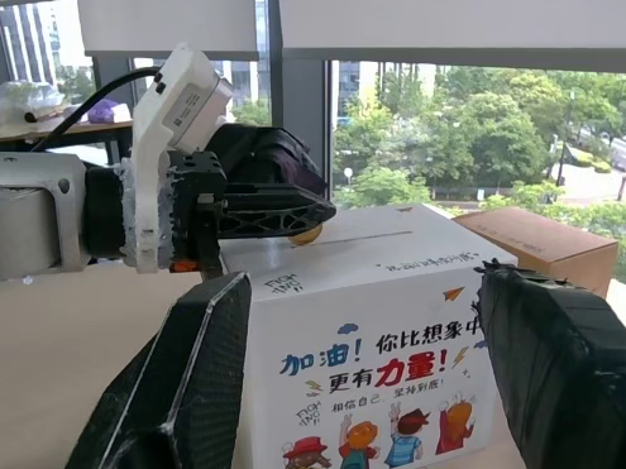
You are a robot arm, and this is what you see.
| larger camera distance the spot at pixel (195, 171) or the gold coin near (305, 238) | gold coin near (305, 238) |
| spatial distance the spot at pixel (358, 348) to the gold coin near (305, 238) (inches) | 2.9 |
| closer to viewer the spot at pixel (314, 415) vs the spot at pixel (577, 320) | spot at pixel (577, 320) |
| camera depth of the spot at pixel (324, 360) (inches) | 9.9 |
